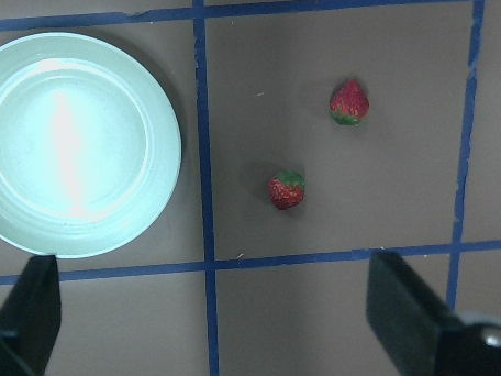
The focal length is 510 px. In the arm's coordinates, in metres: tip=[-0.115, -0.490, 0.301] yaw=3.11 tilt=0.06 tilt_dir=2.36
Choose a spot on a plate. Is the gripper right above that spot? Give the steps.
Plate: at (63, 141)
Going straight down, the gripper lands at: (182, 100)
Offset right in the picture: about -0.105 m
Offset up in the picture: about -0.032 m
Picture right, in the arm's axes = (cos(yaw), sin(yaw)) = (cos(3.11), sin(3.11)) = (-1.000, 0.032)
Picture up, in the arm's axes = (-sin(yaw), cos(yaw)) = (-0.032, -1.000)
Move = offset right * picture right + offset up * picture up = -0.105 * (-1.000, 0.032) + (-0.032) * (-0.032, -1.000) = (0.106, 0.029) m
New position = tip + move = (-0.115, -0.490) + (0.106, 0.029) = (-0.009, -0.461) m
Length of the move = sqrt(0.106^2 + 0.029^2) = 0.110 m
Lined up (within 0.02 m)? 0.110 >= 0.02, so no
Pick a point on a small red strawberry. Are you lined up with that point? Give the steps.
Small red strawberry: at (285, 185)
Going straight down, the gripper lands at: (182, 100)
Offset right in the picture: about 0.088 m
Offset up in the picture: about -0.073 m
Picture right, in the arm's axes = (cos(yaw), sin(yaw)) = (cos(3.11), sin(3.11)) = (-1.000, 0.032)
Picture up, in the arm's axes = (-sin(yaw), cos(yaw)) = (-0.032, -1.000)
Move = offset right * picture right + offset up * picture up = 0.088 * (-1.000, 0.032) + (-0.073) * (-0.032, -1.000) = (-0.086, 0.076) m
New position = tip + move = (-0.115, -0.490) + (-0.086, 0.076) = (-0.201, -0.414) m
Length of the move = sqrt((-0.086)^2 + 0.076^2) = 0.115 m
Lined up (within 0.02 m)? 0.115 >= 0.02, so no
